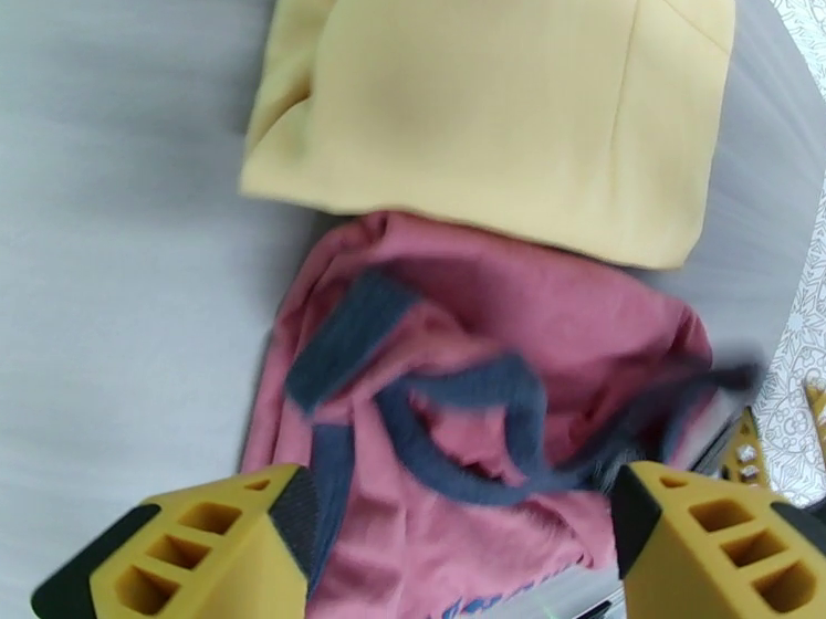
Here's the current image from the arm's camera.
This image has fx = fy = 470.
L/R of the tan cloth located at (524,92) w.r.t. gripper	right
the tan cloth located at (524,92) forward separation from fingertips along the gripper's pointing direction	8.5 centimetres
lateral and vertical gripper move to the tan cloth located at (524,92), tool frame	2.1 centimetres right; 7.3 centimetres up
